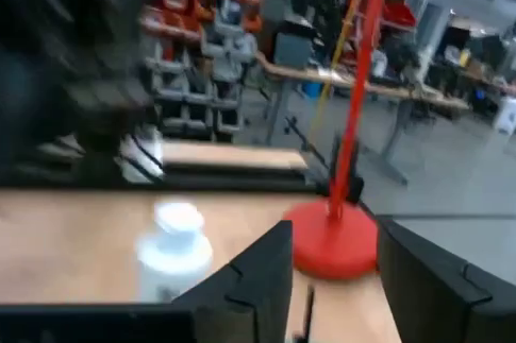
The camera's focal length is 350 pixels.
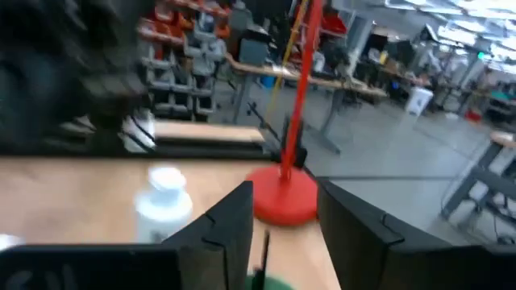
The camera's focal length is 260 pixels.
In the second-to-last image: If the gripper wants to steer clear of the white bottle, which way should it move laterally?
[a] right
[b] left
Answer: [a]
